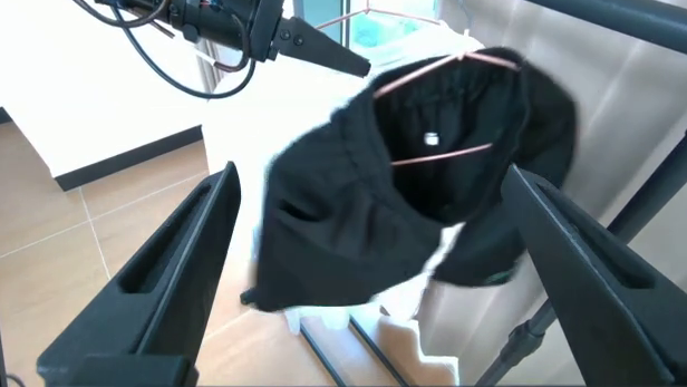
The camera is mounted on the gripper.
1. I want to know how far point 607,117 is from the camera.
44.1cm
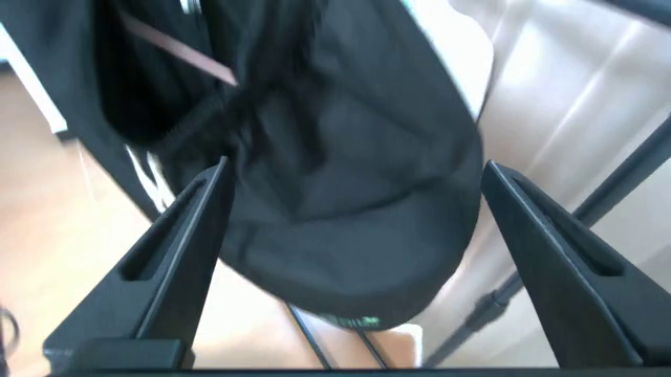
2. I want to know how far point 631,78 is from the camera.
38.8cm
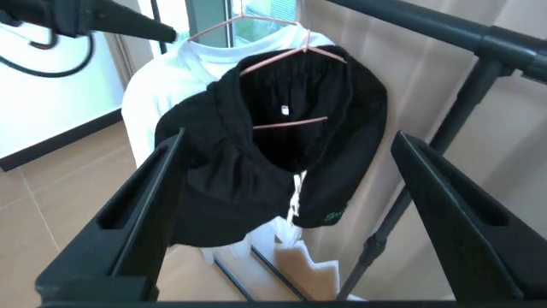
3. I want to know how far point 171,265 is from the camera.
126.9cm
